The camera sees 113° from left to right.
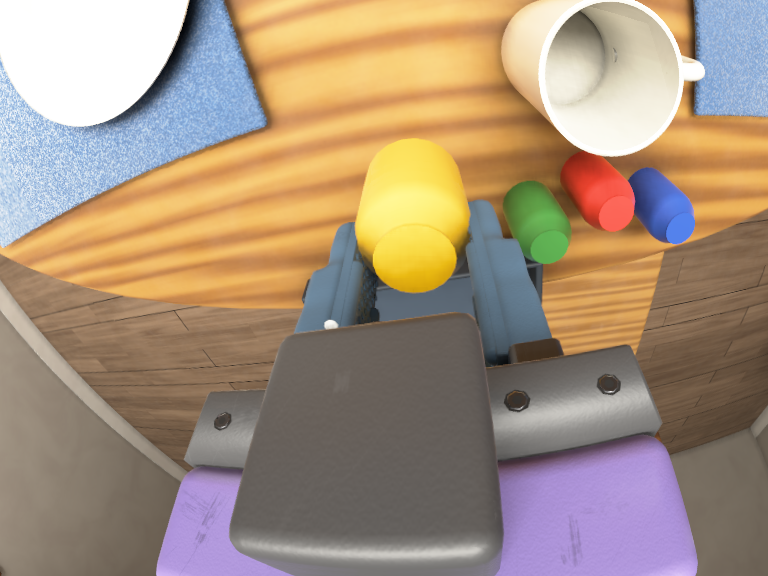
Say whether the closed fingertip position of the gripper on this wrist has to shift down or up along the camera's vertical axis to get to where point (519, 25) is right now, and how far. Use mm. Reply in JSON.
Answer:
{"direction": "up", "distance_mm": 133}

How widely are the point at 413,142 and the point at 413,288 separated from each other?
6.6 cm

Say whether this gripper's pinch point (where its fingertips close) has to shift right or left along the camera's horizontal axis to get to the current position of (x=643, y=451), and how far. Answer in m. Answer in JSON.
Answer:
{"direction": "right", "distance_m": 0.028}

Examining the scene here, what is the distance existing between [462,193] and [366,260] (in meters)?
0.044

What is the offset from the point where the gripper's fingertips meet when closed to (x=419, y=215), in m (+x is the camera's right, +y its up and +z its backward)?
(-0.003, 0.004, 0.034)

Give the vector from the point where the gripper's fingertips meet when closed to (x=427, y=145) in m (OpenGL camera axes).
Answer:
(0.004, 0.041, -0.001)

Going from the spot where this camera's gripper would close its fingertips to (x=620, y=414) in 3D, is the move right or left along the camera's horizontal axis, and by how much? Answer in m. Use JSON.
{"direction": "right", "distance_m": 0.027}

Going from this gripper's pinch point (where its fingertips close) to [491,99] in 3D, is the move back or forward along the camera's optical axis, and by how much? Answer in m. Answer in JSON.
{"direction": "forward", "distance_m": 0.090}

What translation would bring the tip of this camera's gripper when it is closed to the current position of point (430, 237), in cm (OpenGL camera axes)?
(0.1, -0.3, 3.3)

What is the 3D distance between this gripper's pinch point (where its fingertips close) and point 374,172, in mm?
32

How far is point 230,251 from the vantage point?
0.346 metres

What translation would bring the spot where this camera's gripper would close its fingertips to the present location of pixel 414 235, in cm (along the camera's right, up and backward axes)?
(-0.4, -0.3, 3.3)

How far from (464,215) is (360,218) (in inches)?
1.42

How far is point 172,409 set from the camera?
215.5cm

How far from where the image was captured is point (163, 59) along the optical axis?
0.673ft

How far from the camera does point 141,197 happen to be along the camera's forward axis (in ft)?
1.017

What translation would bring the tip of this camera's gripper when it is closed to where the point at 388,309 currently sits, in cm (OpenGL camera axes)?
(-1.0, -4.0, -21.2)

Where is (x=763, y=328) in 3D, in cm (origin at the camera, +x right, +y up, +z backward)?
(211.2, -22.5, -143.5)

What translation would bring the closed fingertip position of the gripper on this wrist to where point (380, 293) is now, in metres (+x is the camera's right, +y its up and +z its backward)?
(-0.017, -0.024, -0.200)

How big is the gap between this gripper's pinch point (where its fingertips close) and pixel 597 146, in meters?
0.114
